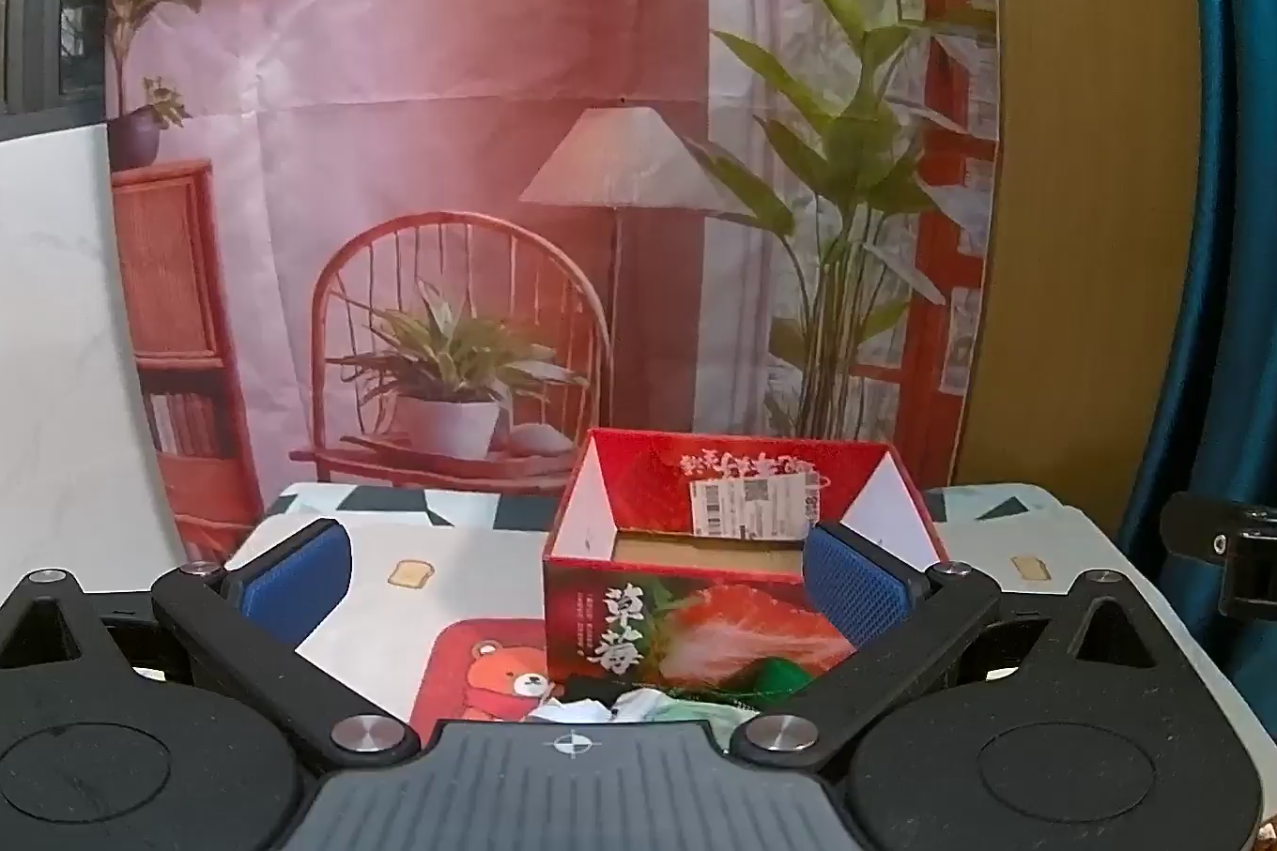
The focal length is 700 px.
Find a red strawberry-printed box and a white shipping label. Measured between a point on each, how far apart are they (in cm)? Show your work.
Red strawberry-printed box: pixel (631, 605), depth: about 47.7 cm
White shipping label: pixel (735, 508), depth: about 67.2 cm
Difference across the image: about 12.2 cm
Depth difference = 67.2 - 47.7 = 19.5 cm
Straight-line distance = sqrt(difference across the image^2 + depth difference^2) = sqrt(12.2^2 + 19.5^2) = 23.0 cm
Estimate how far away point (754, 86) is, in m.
0.759
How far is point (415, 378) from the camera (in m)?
0.907
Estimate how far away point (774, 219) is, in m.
0.808
